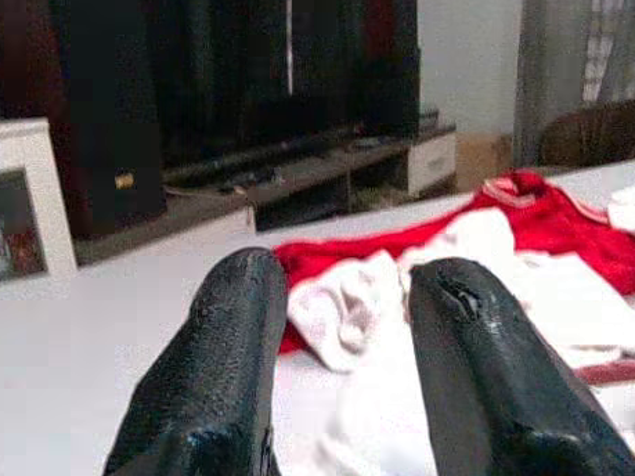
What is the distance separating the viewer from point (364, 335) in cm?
49.7

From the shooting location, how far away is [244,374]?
0.213 ft

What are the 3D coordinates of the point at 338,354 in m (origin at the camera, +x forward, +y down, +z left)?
(0.489, 0.101, -0.017)

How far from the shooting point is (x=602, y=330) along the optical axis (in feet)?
1.55

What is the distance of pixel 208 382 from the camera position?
6.3 centimetres

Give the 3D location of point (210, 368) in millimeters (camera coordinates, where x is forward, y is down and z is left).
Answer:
(64, 15, 12)

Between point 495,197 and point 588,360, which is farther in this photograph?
point 495,197

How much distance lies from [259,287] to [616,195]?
88.7 centimetres

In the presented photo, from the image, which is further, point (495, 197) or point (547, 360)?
point (495, 197)

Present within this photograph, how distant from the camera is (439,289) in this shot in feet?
0.28

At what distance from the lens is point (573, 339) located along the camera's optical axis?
0.47 meters

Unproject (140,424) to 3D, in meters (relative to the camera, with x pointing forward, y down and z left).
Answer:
(0.061, 0.020, 0.019)

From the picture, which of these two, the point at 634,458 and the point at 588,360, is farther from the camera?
the point at 588,360

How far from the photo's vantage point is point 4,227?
1.14 meters

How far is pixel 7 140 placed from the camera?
3.424 ft

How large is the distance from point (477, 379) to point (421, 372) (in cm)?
2.6

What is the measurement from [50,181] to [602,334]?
3.406ft

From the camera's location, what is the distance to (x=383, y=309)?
1.637 ft

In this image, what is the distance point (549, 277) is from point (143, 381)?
0.51m

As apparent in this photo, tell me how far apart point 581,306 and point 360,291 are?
19.3cm

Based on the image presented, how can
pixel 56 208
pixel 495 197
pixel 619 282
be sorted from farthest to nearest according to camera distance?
pixel 56 208
pixel 495 197
pixel 619 282

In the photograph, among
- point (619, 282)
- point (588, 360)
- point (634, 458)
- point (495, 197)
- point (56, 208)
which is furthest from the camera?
point (56, 208)

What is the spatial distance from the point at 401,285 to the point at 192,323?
0.46 meters
